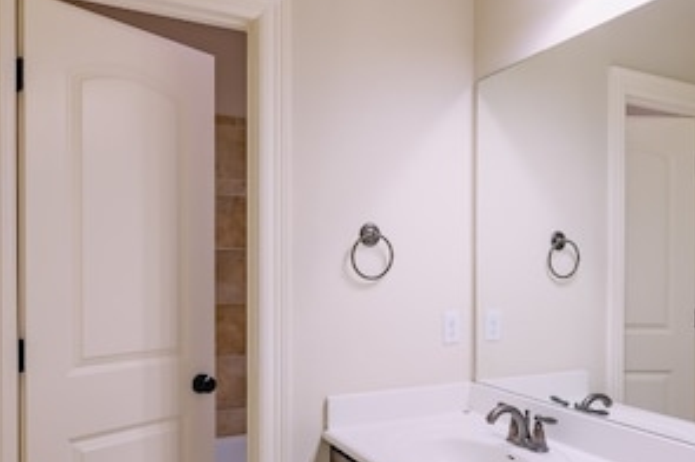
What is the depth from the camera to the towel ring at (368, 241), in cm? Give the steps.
Edges: (371, 222), (371, 282)
True size across the line of sight ~ 18.8 cm
Size in pixels = 282 - 222 = 60 px
Focal length ~ 600 px
Depth = focal length * true size / size in pixels = 600 * 18.8 / 60 = 188.0 cm
